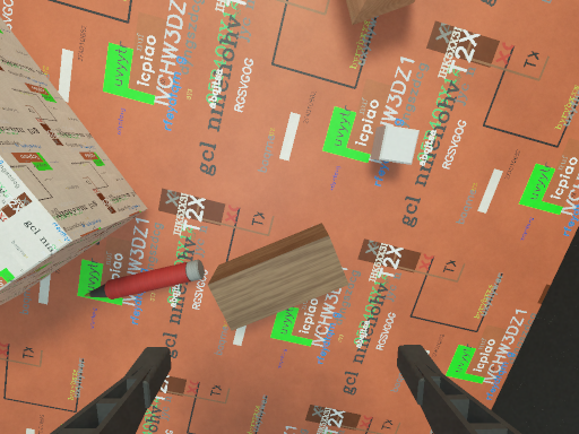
Where along the depth axis is the marker at (149, 280), counting from the camera? Use inches.
That's 9.1 inches.
Where along the depth axis is the spot at (503, 415), counting from the camera? Use inches.
That's 18.1 inches.
Where along the depth axis is the spot at (512, 309), counting from the camera? Use inches.
That's 10.2 inches.
Where along the depth axis is the cube at (395, 145), counting from the camera? Use inches.
That's 8.1 inches.
